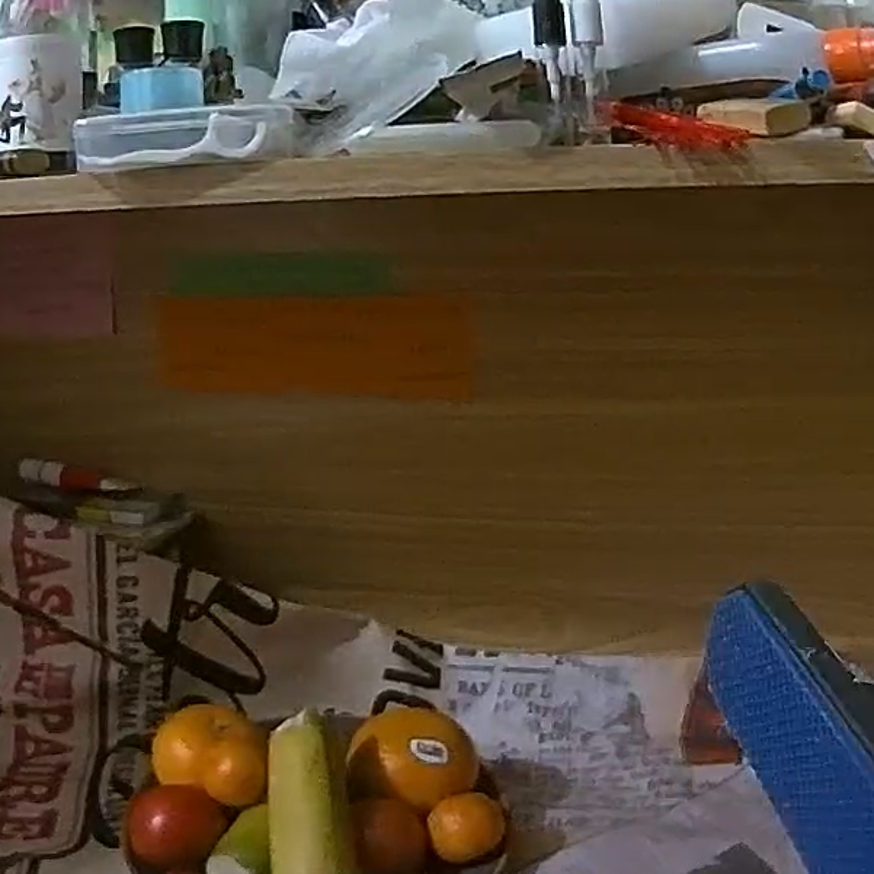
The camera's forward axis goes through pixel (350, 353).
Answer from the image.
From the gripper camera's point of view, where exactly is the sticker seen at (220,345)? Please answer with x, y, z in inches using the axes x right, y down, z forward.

(-2.8, 0.1, 22.8)

